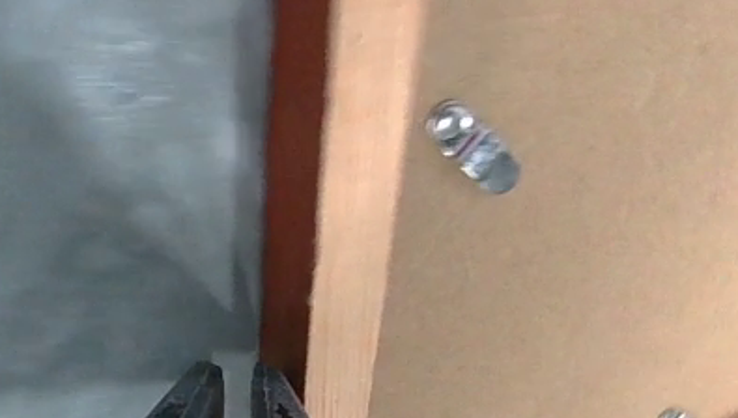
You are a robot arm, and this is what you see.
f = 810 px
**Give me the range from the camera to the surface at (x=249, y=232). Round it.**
approx. 14 centimeters

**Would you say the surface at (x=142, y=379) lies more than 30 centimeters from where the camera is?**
no

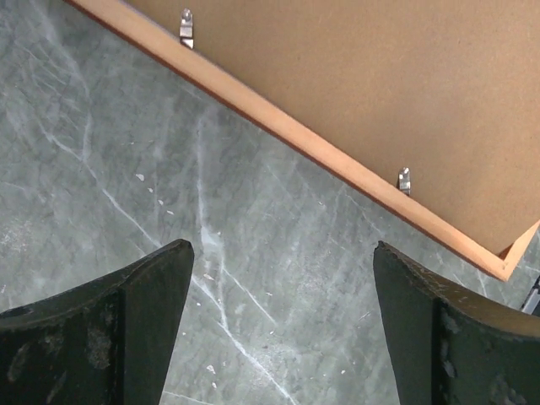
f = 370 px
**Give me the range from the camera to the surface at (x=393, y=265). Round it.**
approx. 12 centimeters

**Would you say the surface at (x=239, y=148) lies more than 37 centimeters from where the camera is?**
no

